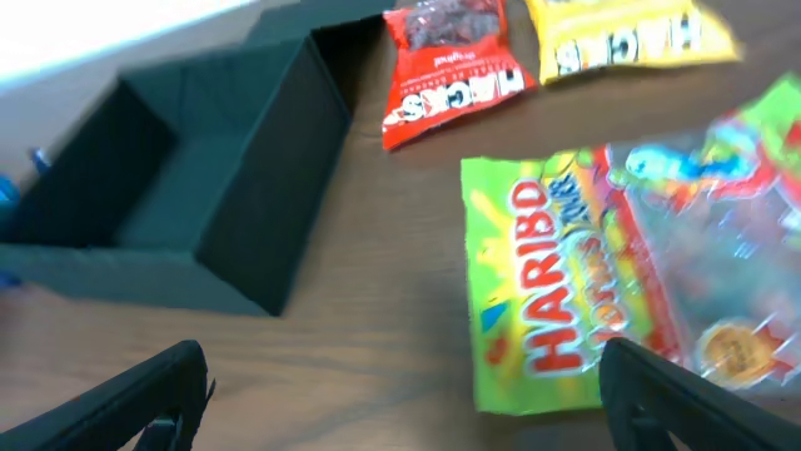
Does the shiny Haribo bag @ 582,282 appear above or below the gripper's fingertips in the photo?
above
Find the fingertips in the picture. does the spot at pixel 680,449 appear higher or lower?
lower
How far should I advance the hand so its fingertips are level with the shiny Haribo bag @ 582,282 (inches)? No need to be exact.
3
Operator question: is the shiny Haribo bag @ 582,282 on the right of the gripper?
yes
